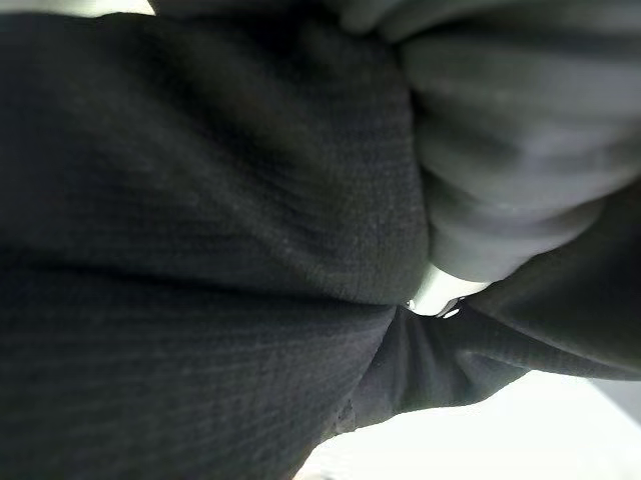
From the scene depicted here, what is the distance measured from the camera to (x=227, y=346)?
63 mm

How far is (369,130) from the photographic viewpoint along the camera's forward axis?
0.206 ft

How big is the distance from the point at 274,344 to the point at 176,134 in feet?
0.159

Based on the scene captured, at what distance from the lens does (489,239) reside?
0.244 feet

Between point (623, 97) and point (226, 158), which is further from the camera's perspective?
point (226, 158)

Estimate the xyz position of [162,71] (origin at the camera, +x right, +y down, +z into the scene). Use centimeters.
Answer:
(-3.3, -3.7, 6.2)

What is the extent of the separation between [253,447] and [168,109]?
72 millimetres

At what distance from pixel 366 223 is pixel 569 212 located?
5.2cm

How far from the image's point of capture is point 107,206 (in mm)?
60

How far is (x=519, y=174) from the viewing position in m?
0.062

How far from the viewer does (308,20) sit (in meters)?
0.065

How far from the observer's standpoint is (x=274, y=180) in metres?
0.070

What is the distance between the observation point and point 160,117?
0.061m

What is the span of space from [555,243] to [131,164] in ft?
0.327

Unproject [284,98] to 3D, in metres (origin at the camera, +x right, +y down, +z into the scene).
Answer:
(-0.009, -0.032, 0.062)

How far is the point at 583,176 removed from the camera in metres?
0.063

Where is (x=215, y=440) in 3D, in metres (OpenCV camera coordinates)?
(-0.023, 0.037, 0.062)

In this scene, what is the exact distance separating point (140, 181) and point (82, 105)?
0.015 m
